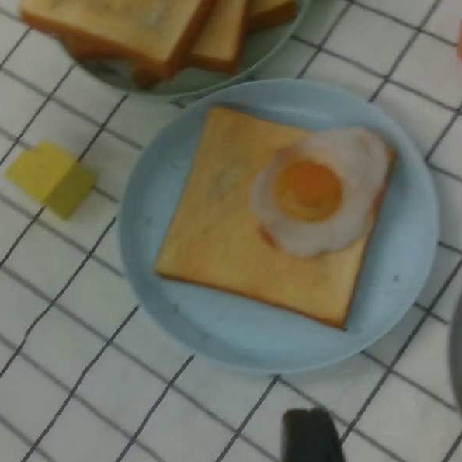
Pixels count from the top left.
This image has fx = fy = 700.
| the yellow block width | 47mm |
